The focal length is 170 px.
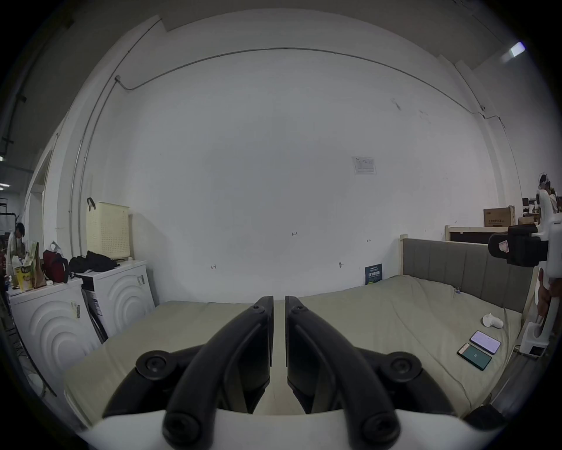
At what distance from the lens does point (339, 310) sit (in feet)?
2.788

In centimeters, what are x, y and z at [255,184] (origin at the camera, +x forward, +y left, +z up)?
(120.9, 19.5, 31.0)

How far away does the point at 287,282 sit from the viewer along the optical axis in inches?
47.55

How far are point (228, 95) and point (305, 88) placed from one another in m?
0.733

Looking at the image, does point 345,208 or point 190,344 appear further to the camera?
point 345,208

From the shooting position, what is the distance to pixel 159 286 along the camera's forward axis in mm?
1171

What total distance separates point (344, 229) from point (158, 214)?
61.09 inches

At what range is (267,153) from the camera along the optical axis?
1.215 meters

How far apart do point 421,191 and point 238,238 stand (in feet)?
5.820

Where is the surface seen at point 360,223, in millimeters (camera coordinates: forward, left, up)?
(1234, -631, 18)

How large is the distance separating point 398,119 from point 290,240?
5.745 feet

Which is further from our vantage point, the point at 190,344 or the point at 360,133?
the point at 360,133

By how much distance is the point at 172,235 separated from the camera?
118.3 cm

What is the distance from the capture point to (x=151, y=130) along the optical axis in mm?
1182

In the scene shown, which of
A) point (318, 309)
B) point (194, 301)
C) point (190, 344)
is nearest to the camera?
point (190, 344)

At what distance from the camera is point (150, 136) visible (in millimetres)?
1182

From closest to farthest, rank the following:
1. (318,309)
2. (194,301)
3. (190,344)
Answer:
(190,344) < (318,309) < (194,301)

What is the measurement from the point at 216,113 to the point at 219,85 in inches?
15.66

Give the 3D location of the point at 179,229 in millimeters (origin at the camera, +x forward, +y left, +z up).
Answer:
(1186, 825, -32)

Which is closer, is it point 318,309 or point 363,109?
point 318,309

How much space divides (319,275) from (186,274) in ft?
3.522

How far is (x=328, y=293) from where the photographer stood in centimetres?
113.6

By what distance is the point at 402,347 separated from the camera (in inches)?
16.33
